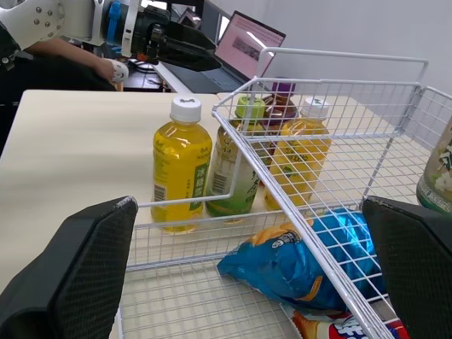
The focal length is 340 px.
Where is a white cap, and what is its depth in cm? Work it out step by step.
Location: (185, 106)
Edges: (170, 109), (200, 109)
Span in the image = 200 - 170 = 30 px
Real span ≈ 3.1 cm
Distance = focal length · real span / span in the image = 340 · 3.1 / 30 = 35.1 cm
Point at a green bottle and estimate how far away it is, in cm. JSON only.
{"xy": [221, 173], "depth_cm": 41.0}
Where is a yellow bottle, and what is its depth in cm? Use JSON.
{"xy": [183, 144], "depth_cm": 35.6}
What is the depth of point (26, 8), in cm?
33.3
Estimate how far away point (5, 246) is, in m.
0.371
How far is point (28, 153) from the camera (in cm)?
50.6
